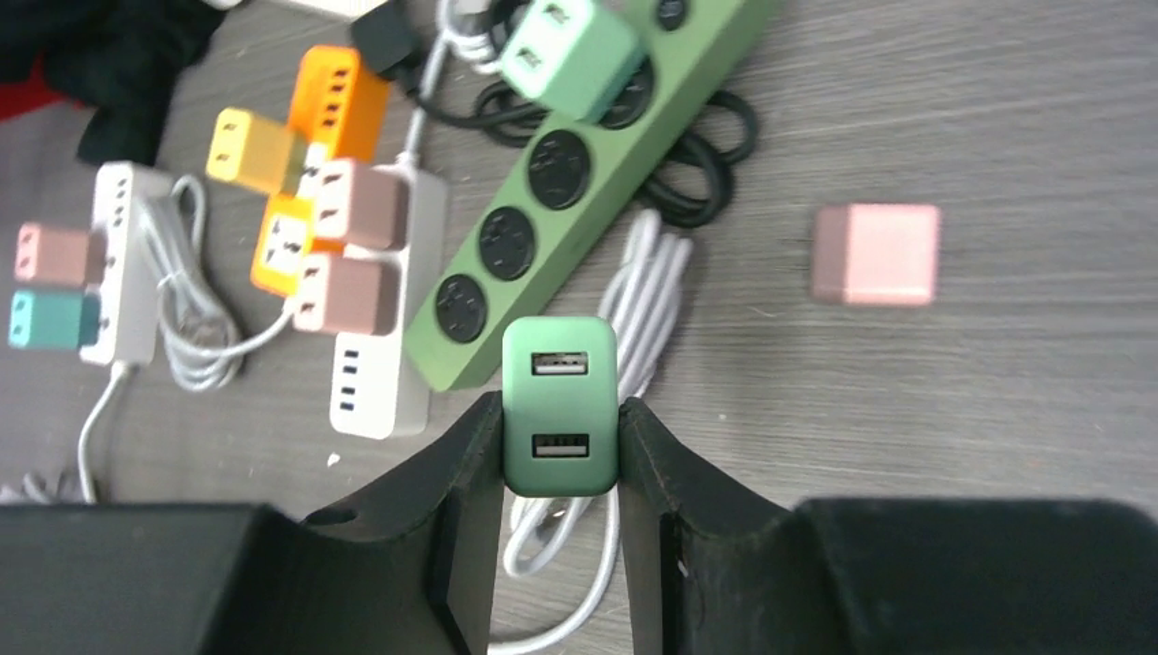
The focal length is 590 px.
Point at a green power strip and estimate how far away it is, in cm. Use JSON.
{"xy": [574, 178], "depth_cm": 26.4}
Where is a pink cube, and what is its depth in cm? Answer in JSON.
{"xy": [877, 254], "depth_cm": 23.4}
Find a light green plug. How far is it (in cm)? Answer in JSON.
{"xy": [570, 55], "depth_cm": 21.3}
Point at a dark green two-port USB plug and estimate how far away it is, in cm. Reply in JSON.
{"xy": [559, 405], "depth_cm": 12.7}
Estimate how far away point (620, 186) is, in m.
0.269
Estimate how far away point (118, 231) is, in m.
0.457
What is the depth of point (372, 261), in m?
0.315
